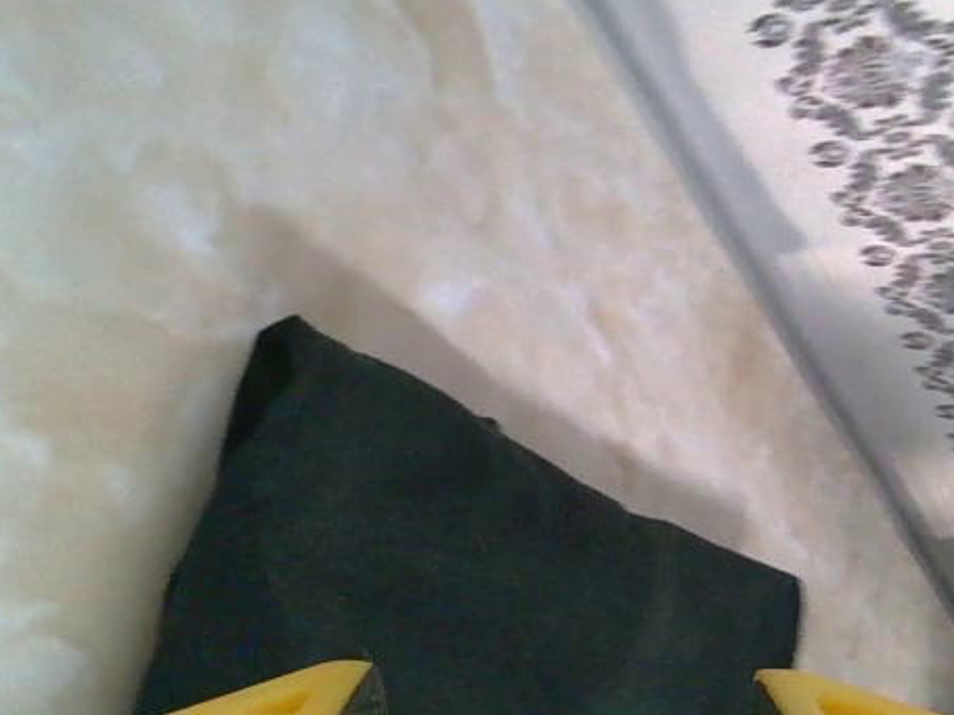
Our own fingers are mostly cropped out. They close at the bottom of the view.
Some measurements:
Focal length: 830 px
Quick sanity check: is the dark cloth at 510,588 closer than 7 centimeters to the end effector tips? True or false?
False
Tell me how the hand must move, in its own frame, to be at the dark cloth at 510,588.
Left 1.5 centimeters, then down 7.7 centimeters, then forward 11.9 centimeters
